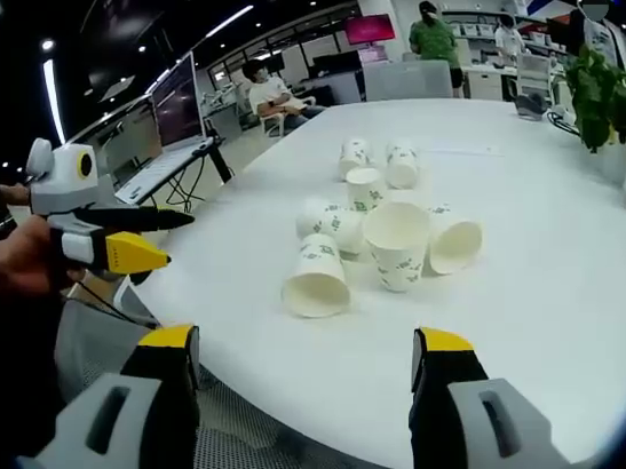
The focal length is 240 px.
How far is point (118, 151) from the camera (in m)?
4.50
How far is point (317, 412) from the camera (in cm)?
17.1
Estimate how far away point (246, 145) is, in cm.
410.2
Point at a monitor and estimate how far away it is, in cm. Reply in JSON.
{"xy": [365, 29], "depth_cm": 210.5}
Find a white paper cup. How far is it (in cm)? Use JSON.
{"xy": [315, 292], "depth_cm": 25.8}
